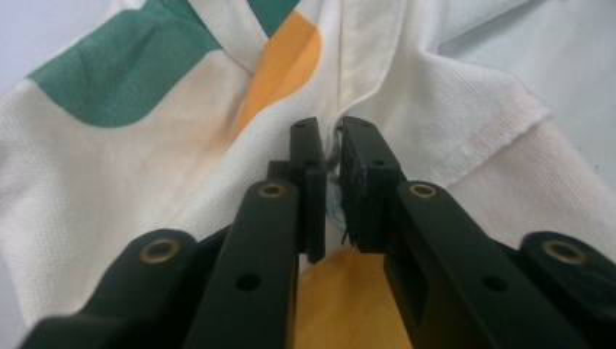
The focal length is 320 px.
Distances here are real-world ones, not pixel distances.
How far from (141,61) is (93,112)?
0.100 ft

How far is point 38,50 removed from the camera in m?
0.184

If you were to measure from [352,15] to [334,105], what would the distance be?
36 mm

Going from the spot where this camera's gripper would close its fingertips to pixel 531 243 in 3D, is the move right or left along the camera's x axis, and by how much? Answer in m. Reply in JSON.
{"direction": "right", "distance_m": 0.038}

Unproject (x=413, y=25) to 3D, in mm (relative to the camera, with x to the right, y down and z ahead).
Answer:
(42, -60, 126)

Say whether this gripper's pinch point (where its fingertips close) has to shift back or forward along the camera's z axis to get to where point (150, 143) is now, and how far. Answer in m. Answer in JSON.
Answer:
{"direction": "forward", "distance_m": 0.036}

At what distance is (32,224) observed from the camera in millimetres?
117

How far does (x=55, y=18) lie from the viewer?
19.3 centimetres

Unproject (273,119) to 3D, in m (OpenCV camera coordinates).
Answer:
(-0.012, -0.019, 0.108)

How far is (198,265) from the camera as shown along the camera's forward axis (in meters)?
0.061

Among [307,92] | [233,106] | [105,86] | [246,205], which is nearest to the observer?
[246,205]

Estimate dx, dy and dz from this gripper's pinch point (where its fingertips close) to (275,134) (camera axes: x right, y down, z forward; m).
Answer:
(-0.016, -0.009, 0.000)

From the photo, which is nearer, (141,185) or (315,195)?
(315,195)

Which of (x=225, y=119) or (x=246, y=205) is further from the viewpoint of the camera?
(x=225, y=119)

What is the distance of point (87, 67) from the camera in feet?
0.432

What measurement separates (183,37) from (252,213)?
0.121 m

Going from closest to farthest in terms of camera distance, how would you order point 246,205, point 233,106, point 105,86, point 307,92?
point 246,205
point 307,92
point 105,86
point 233,106

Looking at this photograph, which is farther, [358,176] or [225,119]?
[225,119]

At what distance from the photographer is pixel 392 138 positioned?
14.1cm

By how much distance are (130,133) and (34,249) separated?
0.057 metres

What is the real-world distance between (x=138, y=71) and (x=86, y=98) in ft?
0.079

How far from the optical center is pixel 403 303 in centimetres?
7.1

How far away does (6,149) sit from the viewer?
11.8 cm

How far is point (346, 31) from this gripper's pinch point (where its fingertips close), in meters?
0.053

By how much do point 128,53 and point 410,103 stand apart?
126mm

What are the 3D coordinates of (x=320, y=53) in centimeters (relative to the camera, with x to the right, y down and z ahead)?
(0.4, -4.4, 11.3)

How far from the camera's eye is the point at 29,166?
121mm
